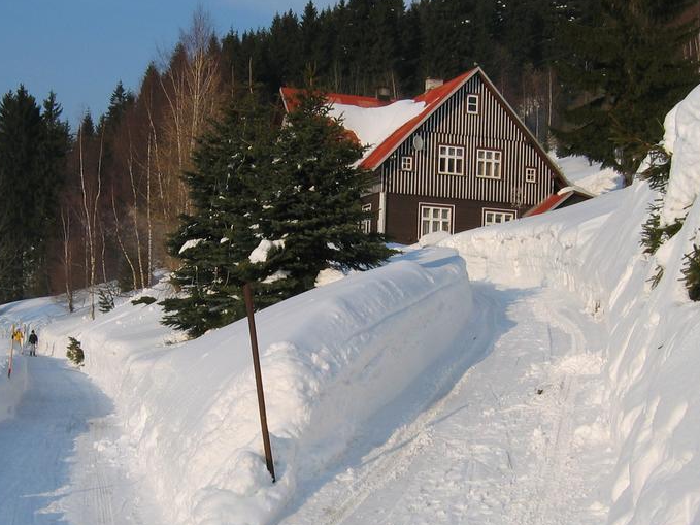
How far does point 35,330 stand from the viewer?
1616 inches

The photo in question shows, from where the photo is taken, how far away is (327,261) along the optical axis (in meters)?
17.1

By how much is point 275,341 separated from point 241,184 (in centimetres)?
1010

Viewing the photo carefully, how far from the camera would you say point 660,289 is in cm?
949

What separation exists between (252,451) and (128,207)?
40.7 m

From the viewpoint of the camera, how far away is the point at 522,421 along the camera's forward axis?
9736 millimetres

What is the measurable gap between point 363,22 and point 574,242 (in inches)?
2234

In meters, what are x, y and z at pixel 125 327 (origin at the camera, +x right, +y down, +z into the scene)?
(-7.45, 2.15, 26.11)

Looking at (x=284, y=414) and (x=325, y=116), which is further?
(x=325, y=116)

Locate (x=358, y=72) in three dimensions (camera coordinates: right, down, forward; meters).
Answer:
(0.71, -17.31, 73.62)

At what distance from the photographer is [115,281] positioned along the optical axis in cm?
4816

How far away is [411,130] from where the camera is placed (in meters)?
37.3

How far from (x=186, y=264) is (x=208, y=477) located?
1323 centimetres

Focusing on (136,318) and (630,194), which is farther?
(136,318)

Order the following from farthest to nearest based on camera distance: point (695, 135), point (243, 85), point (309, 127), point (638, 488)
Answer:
point (243, 85)
point (309, 127)
point (695, 135)
point (638, 488)

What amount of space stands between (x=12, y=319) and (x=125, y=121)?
741 inches

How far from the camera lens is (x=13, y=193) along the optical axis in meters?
61.1

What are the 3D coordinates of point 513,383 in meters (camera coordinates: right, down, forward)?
(2.39, 1.76, 11.68)

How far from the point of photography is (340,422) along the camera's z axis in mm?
9223

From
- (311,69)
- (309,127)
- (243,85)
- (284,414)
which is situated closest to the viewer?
(284,414)

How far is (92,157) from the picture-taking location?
59431 millimetres

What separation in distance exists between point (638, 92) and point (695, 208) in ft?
76.2

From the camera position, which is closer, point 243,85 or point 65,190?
point 243,85
